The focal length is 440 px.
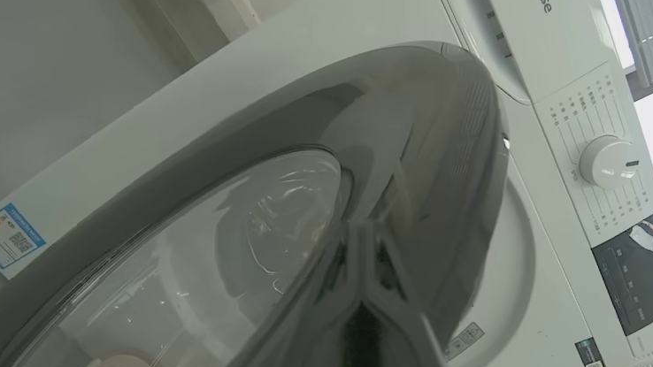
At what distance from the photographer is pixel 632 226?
1.494ft

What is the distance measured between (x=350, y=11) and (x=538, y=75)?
182 mm

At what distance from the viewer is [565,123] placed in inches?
16.03

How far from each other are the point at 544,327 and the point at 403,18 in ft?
1.288

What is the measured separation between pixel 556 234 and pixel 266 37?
0.360m

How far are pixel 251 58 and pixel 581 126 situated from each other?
326 mm

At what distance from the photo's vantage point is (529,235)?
1.496ft

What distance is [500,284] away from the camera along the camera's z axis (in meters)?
0.500

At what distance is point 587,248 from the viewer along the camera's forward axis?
463mm

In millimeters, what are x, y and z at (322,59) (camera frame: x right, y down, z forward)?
(-4, -114, 402)

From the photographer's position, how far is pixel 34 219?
0.557 meters

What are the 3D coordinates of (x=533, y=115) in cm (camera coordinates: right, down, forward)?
(19.6, -6.4, 40.0)

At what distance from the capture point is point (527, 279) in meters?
0.484

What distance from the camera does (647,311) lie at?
1.635 ft

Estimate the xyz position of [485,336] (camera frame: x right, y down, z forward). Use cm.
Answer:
(19.8, 19.3, 54.0)

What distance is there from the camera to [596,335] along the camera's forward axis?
50.9cm
